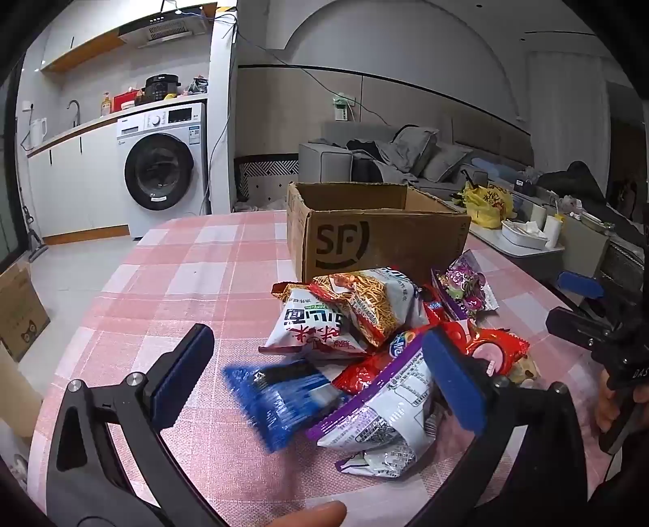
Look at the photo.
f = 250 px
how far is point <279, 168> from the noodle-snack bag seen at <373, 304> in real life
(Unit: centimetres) About 228.2 cm.
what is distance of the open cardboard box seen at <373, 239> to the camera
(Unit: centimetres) The depth is 30.2 cm.
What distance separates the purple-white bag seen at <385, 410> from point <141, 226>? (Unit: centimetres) Looks like 205.8 cm.
